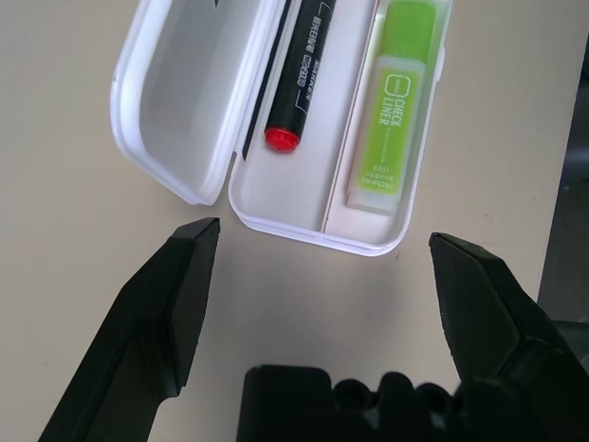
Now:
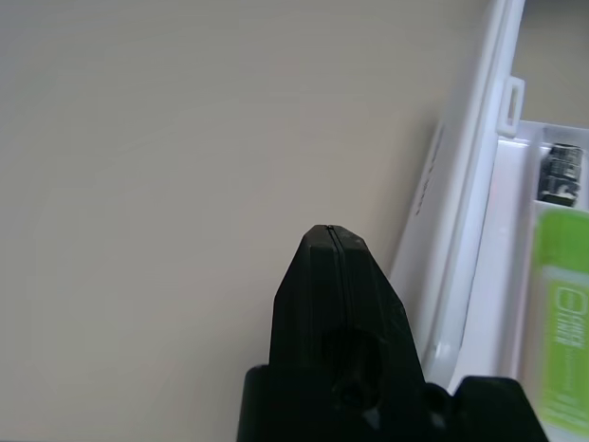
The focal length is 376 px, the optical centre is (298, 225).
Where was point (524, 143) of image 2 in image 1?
out of view
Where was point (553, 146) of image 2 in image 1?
out of view
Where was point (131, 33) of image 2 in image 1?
out of view
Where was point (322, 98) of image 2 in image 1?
out of view
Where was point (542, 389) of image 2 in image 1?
[363, 164]
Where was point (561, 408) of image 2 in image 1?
[376, 176]
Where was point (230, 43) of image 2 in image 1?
out of view
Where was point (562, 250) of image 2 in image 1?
[398, 39]
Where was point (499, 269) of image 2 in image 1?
[342, 64]
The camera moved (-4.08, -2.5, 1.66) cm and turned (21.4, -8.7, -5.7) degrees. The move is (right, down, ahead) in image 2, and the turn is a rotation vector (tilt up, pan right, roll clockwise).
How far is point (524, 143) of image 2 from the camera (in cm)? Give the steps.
Same point in image 1: out of view, so can't triangulate
Depth ≈ 21.6 cm
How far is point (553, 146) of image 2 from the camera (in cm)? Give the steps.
Same point in image 1: out of view, so can't triangulate
Depth ≈ 21.2 cm
